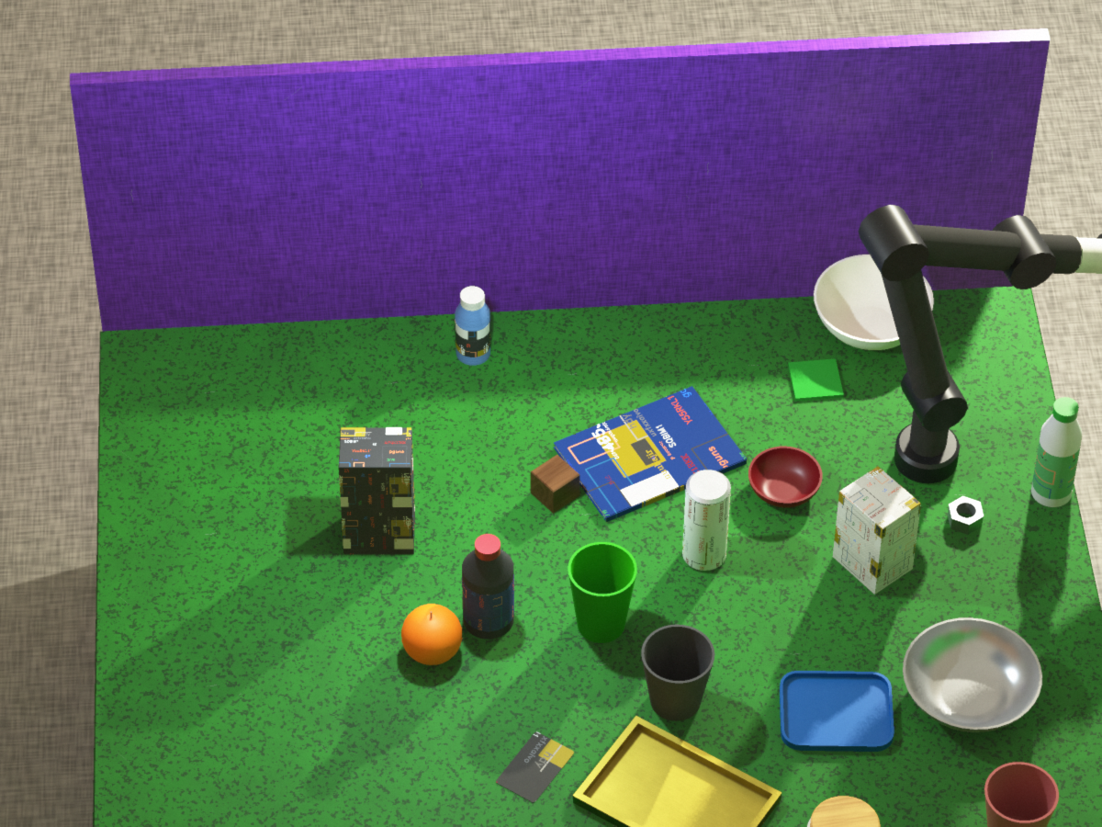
Across, is the can bigger than 8 centimetres?
Answer:
no
Can you estimate how wide the bowl seen at (972, 674) actually is? Tell me briefly.
Answer:
Somewhere near 16 centimetres.
